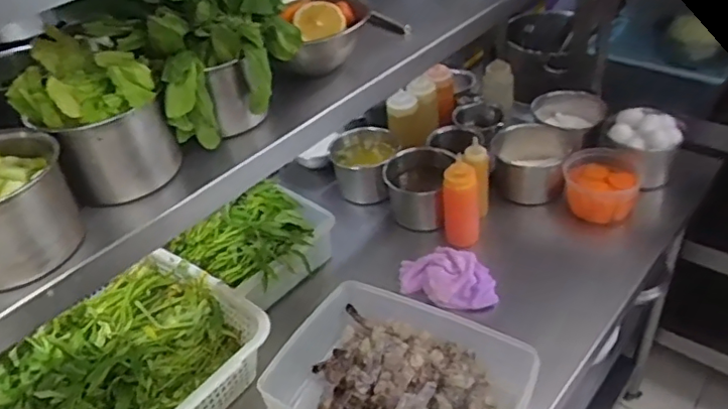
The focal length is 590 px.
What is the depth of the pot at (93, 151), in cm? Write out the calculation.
Edges: (21, 121), (162, 107)
Actual size ≈ 13.0 cm
Apparent size = √((162 − 21)² + (121 − 107)²) = 142 px
Depth = focal length × actual size / apparent size = 590 × 13.0 / 142 = 54.0 cm
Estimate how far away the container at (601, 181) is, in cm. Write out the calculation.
Edges: (564, 184), (640, 184)
Actual size ≈ 14.4 cm
Apparent size = 640 − 564 = 76 px
Depth = focal length × actual size / apparent size = 590 × 14.4 / 76 = 111.8 cm
